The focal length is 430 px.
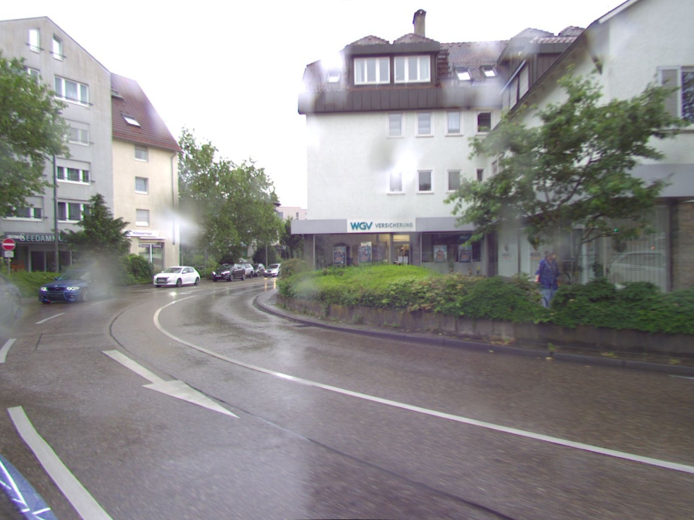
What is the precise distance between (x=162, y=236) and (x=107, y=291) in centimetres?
1764

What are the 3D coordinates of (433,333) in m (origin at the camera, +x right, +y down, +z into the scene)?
(1.81, 1.52, 9.12)

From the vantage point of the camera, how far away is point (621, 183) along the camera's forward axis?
6338 millimetres

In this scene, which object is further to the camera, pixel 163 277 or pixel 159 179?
pixel 159 179

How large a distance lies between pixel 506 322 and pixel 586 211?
2319 millimetres

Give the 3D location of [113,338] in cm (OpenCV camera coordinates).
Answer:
(-533, 175, 991)

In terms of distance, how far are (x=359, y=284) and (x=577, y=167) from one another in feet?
21.9

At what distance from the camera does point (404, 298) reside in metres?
9.92

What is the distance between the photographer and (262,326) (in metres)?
12.4

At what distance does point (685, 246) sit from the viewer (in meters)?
9.97

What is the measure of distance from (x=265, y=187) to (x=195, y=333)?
43.6 meters

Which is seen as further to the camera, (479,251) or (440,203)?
(479,251)

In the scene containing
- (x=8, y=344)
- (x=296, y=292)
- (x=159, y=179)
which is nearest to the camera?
(x=8, y=344)

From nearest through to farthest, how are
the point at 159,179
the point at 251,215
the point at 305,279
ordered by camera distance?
the point at 305,279, the point at 159,179, the point at 251,215

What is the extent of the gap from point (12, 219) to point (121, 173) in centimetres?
958

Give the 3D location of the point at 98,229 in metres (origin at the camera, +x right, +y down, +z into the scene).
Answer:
(-15.30, -1.79, 26.68)

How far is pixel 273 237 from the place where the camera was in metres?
54.5

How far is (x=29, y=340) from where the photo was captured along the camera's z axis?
9.45 meters

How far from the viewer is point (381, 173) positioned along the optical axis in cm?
2164

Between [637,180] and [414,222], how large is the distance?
1439 centimetres

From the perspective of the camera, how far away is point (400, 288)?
33.6ft

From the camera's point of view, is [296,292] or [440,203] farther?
[440,203]

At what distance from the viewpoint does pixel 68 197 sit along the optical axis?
29401 millimetres
